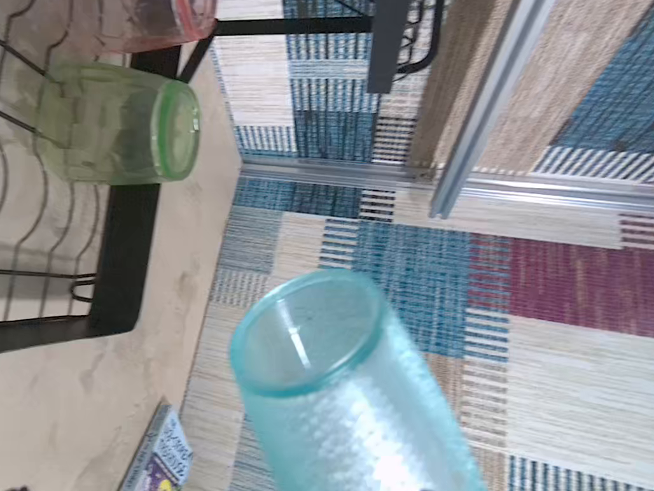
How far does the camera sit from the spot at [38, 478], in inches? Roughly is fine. Roughly 13 in
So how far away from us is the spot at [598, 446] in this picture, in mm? Roughly 706 mm
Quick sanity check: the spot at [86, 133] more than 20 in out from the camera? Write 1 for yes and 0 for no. 0
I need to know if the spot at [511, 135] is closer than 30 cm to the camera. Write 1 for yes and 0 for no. 0
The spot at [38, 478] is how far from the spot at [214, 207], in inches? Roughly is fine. Roughly 19 in
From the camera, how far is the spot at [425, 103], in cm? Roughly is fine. Roughly 73 cm
